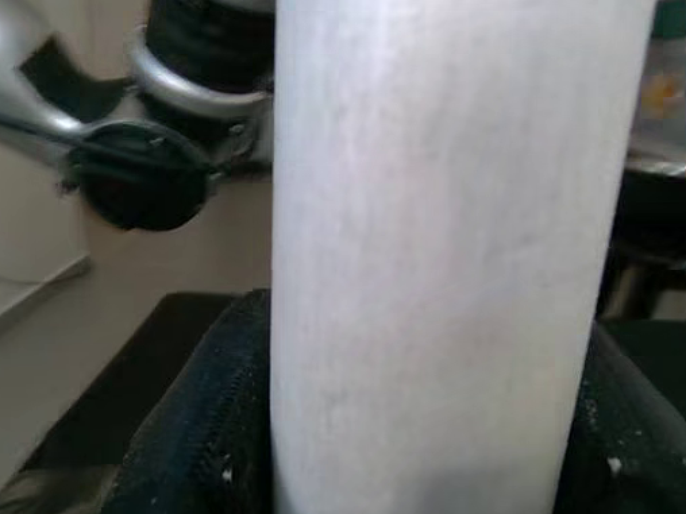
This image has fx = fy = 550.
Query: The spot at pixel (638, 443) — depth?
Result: about 60 millimeters
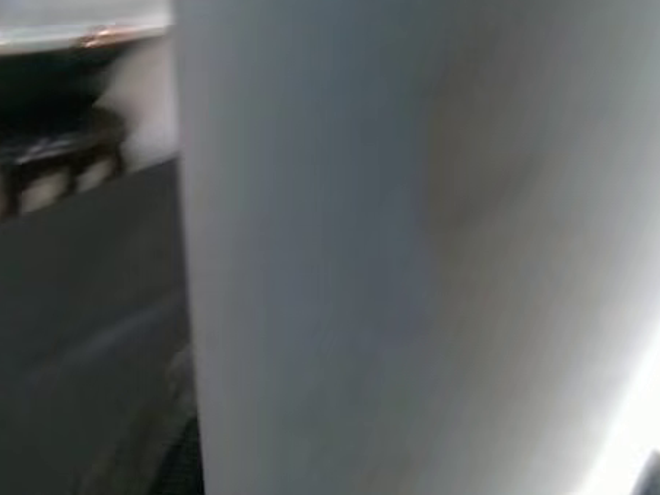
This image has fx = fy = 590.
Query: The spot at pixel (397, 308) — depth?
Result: about 53 millimeters
